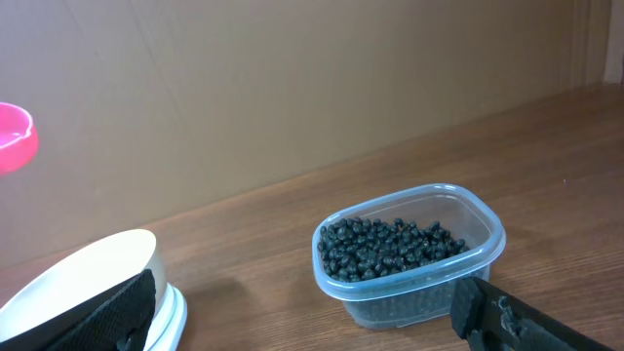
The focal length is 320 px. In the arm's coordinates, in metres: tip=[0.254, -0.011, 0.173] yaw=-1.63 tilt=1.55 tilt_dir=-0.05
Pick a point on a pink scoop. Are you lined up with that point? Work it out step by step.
Pink scoop: at (18, 132)
Going straight down, the gripper lands: below the picture
Gap right in the picture: about -0.246 m
Gap up in the picture: about 0.188 m
Picture right, in the arm's axes = (cos(yaw), sin(yaw)) = (cos(-1.63), sin(-1.63)) = (-0.059, -0.998)
Picture up, in the arm's axes = (-sin(yaw), cos(yaw)) = (0.998, -0.059)
Move = gap right * picture right + gap up * picture up = -0.246 * (-0.059, -0.998) + 0.188 * (0.998, -0.059) = (0.202, 0.234) m
Target = tip + move = (0.254, -0.011) + (0.202, 0.234) = (0.456, 0.223) m
Distance to move = sqrt(0.202^2 + 0.234^2) = 0.309 m
Lined up (within 0.02 m)? 0.309 >= 0.02, so no
